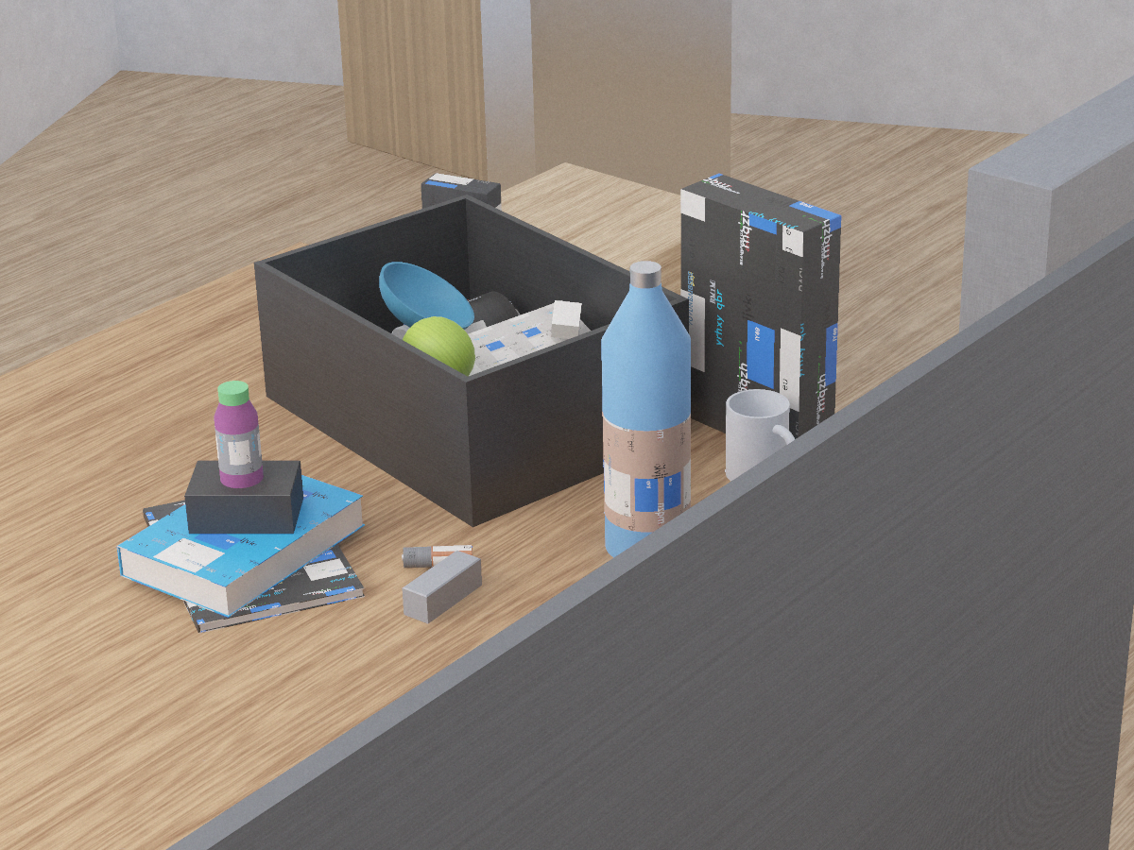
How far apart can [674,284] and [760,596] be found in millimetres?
2251

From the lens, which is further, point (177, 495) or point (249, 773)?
point (177, 495)

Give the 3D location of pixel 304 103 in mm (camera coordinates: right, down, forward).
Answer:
(-690, -847, 6277)

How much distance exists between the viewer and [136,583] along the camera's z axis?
2.405 m

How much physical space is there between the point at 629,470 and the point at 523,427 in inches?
6.54

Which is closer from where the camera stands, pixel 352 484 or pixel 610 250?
pixel 352 484

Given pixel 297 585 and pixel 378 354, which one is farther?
pixel 378 354

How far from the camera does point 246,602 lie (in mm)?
2343

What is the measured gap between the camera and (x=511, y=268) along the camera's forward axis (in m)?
2.809

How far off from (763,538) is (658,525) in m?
0.520

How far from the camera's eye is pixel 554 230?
13.597ft

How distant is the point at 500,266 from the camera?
9.274 ft

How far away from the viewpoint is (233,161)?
5.921 m

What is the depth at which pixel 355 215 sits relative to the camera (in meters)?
5.591

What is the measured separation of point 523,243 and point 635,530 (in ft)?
1.672

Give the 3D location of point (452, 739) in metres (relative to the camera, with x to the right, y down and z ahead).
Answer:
(-0.078, 0.214, 1.625)

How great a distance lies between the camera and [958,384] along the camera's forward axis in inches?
81.04
